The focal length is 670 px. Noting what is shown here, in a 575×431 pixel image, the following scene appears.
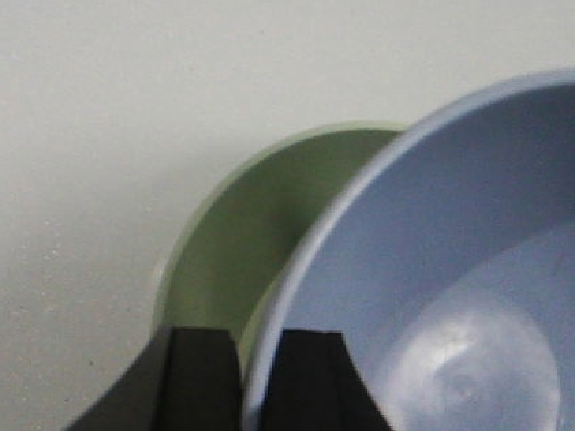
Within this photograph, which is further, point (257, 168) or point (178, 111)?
point (178, 111)

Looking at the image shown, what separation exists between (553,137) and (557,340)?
5.5 cm

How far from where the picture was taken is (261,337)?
0.111 m

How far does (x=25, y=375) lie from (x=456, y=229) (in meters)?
0.150

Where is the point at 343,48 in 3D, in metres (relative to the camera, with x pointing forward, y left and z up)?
(0.269, -0.022, 0.066)

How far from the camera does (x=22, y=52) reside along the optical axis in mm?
238

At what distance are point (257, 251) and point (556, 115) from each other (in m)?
0.106

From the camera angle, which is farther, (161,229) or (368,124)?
(368,124)

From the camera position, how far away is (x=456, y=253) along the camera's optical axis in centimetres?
15.9

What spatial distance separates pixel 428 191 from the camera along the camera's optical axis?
0.142 meters

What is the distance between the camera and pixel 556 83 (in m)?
0.131

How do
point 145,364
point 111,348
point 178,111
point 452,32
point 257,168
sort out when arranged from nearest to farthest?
point 145,364, point 257,168, point 111,348, point 178,111, point 452,32

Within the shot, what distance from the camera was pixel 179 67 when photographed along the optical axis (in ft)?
0.823

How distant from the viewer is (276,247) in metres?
0.219

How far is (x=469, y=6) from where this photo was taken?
0.938ft

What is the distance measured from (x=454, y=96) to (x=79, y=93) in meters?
0.147

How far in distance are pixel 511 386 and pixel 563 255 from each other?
34 mm

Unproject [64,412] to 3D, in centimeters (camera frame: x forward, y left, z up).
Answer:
(22.1, 7.5, -6.6)

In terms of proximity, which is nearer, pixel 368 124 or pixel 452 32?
pixel 368 124

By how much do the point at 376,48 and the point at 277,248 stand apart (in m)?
0.101

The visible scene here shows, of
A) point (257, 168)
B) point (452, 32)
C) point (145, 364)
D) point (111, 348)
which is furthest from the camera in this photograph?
point (452, 32)

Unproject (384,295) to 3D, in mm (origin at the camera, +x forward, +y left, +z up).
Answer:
(156, -22, -18)

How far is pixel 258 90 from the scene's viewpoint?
257 millimetres
